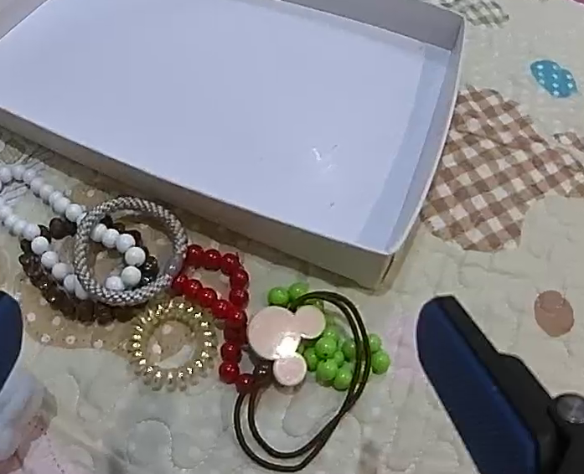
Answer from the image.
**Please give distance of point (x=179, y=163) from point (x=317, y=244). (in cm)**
9.8 cm.

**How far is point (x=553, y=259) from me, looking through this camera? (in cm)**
26.4 cm.

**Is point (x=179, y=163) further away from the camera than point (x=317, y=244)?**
Yep.

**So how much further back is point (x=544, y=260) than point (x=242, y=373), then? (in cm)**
3.8 cm.

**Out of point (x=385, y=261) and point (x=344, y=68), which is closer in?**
Point (x=385, y=261).

